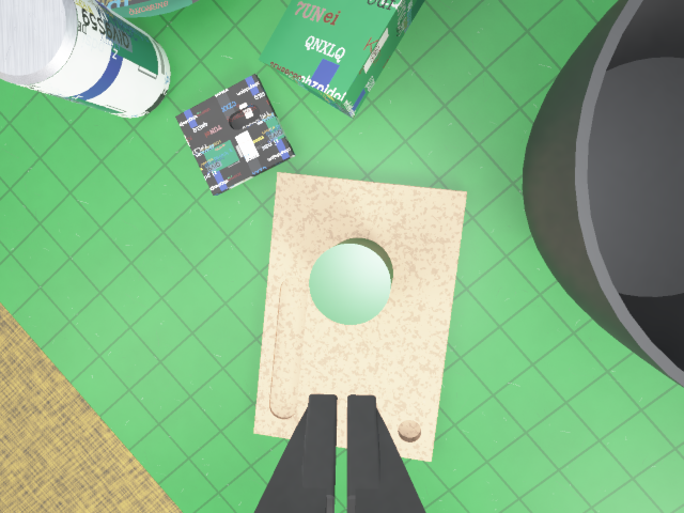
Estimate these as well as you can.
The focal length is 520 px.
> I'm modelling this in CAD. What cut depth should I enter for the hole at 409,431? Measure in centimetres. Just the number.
0.8
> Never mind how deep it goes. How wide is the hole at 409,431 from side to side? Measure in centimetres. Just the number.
1.8
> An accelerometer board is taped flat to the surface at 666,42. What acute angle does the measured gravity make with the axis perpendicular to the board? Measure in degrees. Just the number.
74
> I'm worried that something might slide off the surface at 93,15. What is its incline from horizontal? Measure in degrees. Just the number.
90
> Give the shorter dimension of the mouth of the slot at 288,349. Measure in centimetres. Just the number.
2.2
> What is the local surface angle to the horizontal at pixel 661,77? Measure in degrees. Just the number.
0
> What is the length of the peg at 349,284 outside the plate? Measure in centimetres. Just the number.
5.9
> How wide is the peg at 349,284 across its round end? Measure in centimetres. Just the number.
5.2
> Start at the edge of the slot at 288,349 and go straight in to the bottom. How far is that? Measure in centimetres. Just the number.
0.3
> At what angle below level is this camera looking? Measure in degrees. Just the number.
81
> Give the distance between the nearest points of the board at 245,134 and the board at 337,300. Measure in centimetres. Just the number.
0.6
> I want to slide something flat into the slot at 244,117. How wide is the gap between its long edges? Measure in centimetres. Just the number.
1.3
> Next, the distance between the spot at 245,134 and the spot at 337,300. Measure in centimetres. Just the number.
15.0
